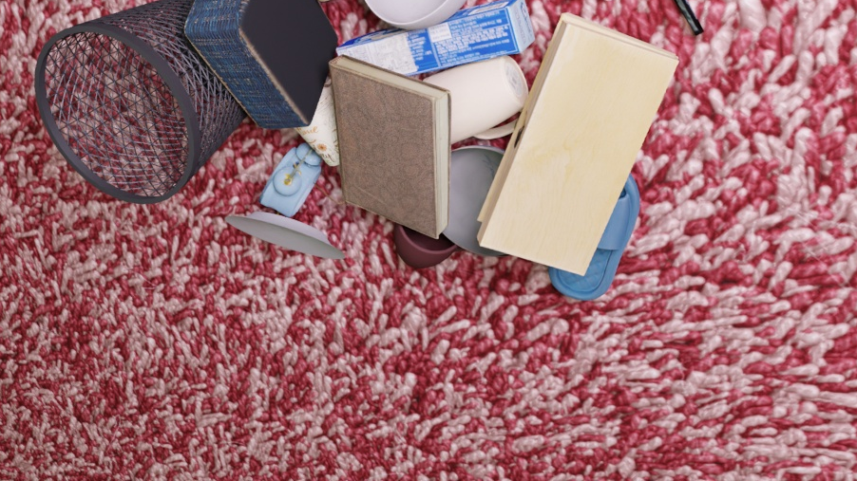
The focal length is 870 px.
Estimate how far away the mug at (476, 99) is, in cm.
100.0
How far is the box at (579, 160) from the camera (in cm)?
91.0
